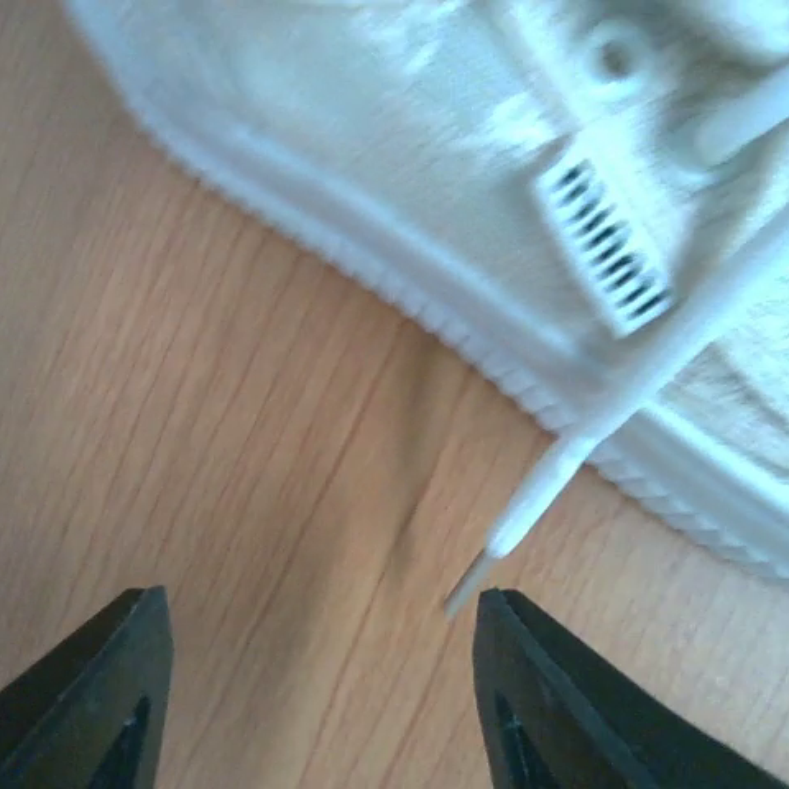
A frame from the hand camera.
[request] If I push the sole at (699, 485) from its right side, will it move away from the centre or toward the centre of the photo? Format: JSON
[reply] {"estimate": "toward the centre"}
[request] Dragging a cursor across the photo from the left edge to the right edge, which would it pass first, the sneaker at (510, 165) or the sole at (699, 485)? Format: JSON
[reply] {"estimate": "the sneaker"}
